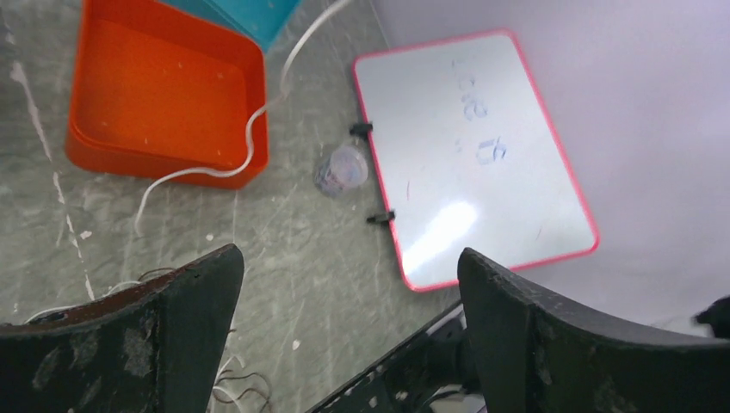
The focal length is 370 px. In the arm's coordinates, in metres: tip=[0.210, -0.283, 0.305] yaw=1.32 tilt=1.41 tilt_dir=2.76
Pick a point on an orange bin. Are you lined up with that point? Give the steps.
Orange bin: pixel (168, 94)
Spot straight below the gripper: (153, 333)
Offset right in the image ≈ -0.053 m (measured parallel to the ground, though from here the point appears right of the landing spot)
Offset up in the image ≈ 0.261 m
Image right, in the arm's axes = (cos(yaw), sin(yaw)) = (cos(1.32), sin(1.32)) = (0.248, 0.969)
Image up, in the arm's axes = (-sin(yaw), cos(yaw)) = (-0.969, 0.248)
Move = offset right × image right + offset up × image up = -0.053 × (0.248, 0.969) + 0.261 × (-0.969, 0.248) = (-0.266, 0.013) m
New position = tip + move = (0.210, -0.283) + (-0.266, 0.013) = (-0.056, -0.270) m
Length of the move = √((-0.266)² + 0.013²) = 0.266 m
Lined up (within 0.02 m)? 0.266 ≥ 0.02, so no
